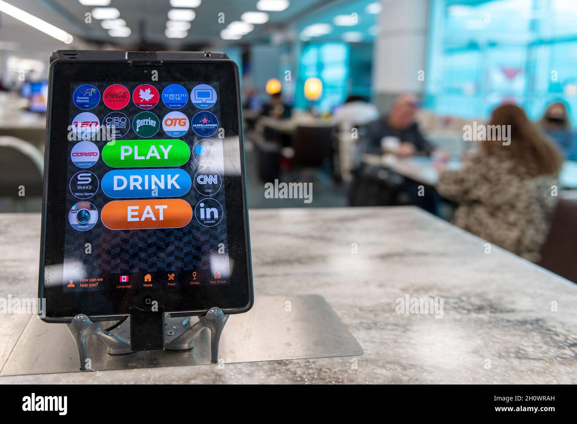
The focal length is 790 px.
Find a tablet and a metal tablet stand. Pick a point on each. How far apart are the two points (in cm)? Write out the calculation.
Tablet: pixel (144, 187), depth ≈ 73.2 cm
Metal tablet stand: pixel (148, 333), depth ≈ 71.6 cm
Difference in the image plane ≈ 13.4 cm
Depth difference = 73.2 - 71.6 = 1.6 cm
Total distance = √(difference in the image plane² + depth difference²) = √(13.4² + 1.6²) = 13.5 cm
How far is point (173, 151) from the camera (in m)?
0.741
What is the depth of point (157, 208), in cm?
72.9
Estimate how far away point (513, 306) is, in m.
0.876
